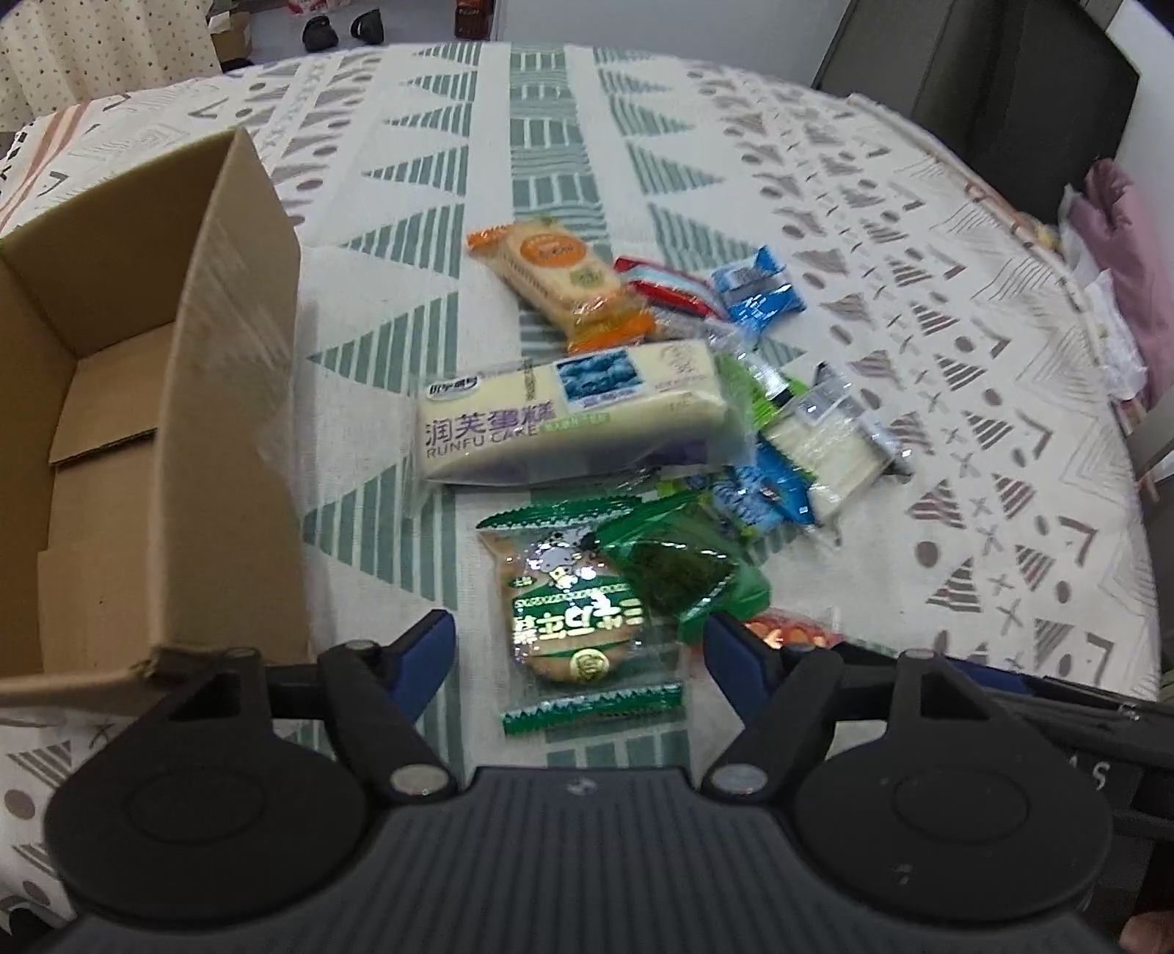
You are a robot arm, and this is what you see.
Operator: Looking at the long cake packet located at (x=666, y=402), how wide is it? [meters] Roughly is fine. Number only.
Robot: 0.05
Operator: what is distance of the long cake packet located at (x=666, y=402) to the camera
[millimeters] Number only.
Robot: 188
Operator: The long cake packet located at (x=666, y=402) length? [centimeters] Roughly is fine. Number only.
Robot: 13
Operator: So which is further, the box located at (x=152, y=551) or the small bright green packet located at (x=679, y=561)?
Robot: small bright green packet
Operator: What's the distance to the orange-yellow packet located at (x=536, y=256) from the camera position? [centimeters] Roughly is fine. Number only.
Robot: 25
